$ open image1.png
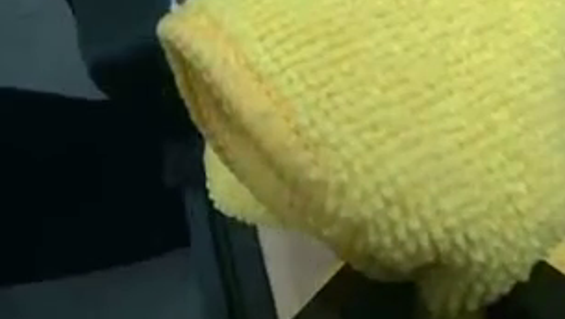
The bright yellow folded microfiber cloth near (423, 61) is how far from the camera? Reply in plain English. From the viewpoint of this photo, the bright yellow folded microfiber cloth near (423, 61) is 3.0 inches away.
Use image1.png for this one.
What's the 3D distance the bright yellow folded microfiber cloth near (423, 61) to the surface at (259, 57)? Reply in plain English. The real-world distance between the bright yellow folded microfiber cloth near (423, 61) and the surface at (259, 57) is approximately 0.8 inches.
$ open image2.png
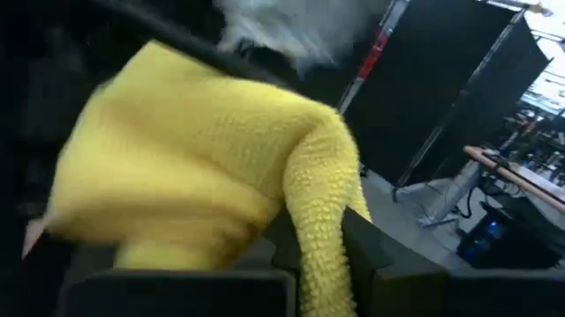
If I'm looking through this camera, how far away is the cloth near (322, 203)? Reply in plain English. In this image, the depth of the cloth near (322, 203) is roughly 3.3 inches.
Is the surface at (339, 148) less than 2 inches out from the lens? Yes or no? No.
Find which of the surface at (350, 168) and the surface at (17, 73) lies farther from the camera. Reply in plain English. Looking at the surface at (350, 168) and the surface at (17, 73), the one further back is the surface at (17, 73).
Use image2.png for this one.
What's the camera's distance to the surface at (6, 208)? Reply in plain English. Relative to the camera, the surface at (6, 208) sits at a depth of 4.9 inches.
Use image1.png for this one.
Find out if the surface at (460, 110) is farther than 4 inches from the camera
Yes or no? No.
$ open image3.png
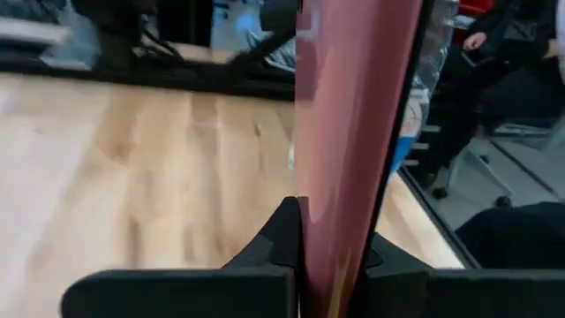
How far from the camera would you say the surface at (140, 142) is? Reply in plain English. The depth of the surface at (140, 142) is 12.5 inches.
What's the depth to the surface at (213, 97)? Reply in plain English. The surface at (213, 97) is at a depth of 16.9 inches.
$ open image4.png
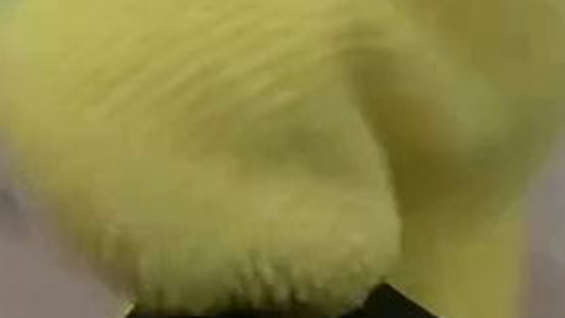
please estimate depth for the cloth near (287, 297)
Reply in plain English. Relative to the camera, the cloth near (287, 297) sits at a depth of 2.9 inches.
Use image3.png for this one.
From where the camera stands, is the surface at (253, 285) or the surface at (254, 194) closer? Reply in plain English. Of the two, the surface at (253, 285) and the surface at (254, 194), the one nearest the camera is the surface at (253, 285).
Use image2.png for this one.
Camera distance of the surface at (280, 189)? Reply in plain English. From where the picture was taken, the surface at (280, 189) is about 4.0 inches away.
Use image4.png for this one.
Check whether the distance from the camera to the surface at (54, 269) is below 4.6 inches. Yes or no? No.
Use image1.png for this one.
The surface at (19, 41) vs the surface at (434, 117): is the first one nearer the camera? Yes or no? No.
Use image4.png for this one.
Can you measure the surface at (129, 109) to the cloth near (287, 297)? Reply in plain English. The surface at (129, 109) and the cloth near (287, 297) sit about 1.1 inches from each other.
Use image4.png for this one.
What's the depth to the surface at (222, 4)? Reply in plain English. As far as I can tell, the surface at (222, 4) is 3.1 inches from the camera.
